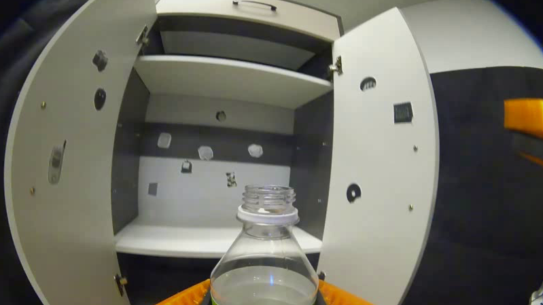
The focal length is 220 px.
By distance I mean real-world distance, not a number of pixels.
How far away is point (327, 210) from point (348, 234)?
0.093m

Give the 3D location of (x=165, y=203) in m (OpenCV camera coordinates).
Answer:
(-0.322, 0.166, 0.584)

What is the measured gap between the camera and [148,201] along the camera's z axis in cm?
56.7

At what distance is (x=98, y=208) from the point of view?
0.255 m

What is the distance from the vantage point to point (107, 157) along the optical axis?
0.294 m

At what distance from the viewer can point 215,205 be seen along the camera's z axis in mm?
634

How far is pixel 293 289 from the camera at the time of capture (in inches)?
3.65

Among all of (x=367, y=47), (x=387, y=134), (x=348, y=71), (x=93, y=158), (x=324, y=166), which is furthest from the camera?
(x=324, y=166)

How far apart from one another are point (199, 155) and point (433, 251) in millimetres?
1108

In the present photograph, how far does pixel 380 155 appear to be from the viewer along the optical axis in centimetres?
34.4

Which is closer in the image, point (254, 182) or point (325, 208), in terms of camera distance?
point (325, 208)

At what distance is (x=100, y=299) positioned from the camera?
0.177 meters

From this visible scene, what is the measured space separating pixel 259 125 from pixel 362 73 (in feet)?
1.301

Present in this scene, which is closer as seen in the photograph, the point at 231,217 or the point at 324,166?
the point at 324,166

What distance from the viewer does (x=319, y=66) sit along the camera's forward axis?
1.935 ft

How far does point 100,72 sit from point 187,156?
0.434 metres

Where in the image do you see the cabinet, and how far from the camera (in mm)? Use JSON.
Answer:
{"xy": [220, 142], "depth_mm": 663}

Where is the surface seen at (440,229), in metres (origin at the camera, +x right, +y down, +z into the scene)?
(0.799, 0.362, 0.727)
